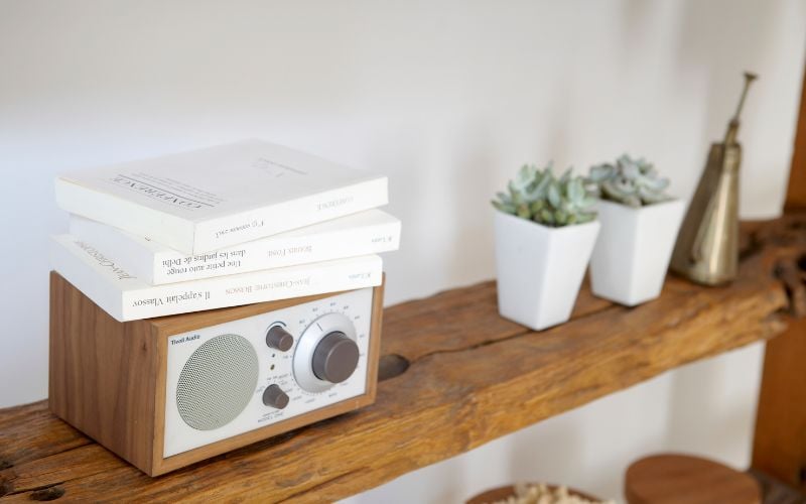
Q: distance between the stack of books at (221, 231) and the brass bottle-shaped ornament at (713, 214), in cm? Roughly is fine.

70 centimetres

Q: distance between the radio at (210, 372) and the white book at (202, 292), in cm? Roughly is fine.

7 centimetres

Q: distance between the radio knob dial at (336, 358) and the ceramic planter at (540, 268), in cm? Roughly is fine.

31 centimetres

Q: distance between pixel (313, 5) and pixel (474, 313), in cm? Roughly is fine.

35 centimetres

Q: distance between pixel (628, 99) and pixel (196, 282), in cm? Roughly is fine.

89 centimetres

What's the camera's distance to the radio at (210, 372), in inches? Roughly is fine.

47 inches

